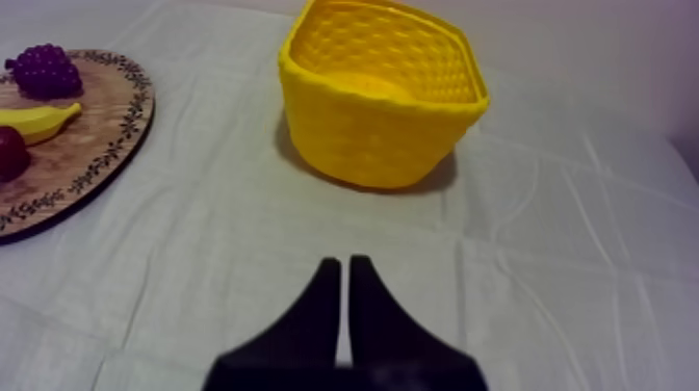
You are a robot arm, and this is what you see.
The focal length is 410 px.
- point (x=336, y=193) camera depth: 36 centimetres
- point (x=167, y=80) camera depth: 42 centimetres
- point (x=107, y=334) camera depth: 22 centimetres
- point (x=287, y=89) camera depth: 31 centimetres
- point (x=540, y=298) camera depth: 33 centimetres
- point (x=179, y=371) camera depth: 22 centimetres
